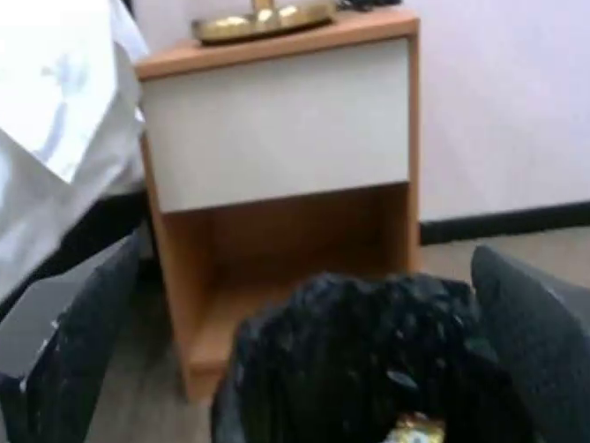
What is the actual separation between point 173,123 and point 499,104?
0.76m

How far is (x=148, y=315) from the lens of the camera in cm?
99.8

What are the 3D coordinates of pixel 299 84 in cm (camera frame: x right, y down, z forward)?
(0.5, -13.7, 59.0)

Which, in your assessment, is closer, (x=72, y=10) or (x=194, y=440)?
(x=72, y=10)

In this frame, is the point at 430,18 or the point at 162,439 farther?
the point at 430,18

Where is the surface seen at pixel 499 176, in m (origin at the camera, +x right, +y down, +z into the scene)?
(0.486, -0.080, 1.061)

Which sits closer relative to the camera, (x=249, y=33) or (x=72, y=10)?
(x=72, y=10)

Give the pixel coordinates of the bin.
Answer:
(344,356)

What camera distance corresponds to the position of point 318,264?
0.95 meters

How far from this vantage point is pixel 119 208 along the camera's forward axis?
0.75 metres

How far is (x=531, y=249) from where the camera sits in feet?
3.44

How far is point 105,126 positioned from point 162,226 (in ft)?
0.64

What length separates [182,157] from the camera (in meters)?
0.63

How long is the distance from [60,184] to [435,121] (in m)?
0.82

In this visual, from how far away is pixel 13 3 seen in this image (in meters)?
0.35

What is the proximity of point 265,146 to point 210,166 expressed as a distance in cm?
8.3

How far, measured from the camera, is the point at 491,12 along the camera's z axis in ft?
3.12

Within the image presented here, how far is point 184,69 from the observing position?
0.58 metres
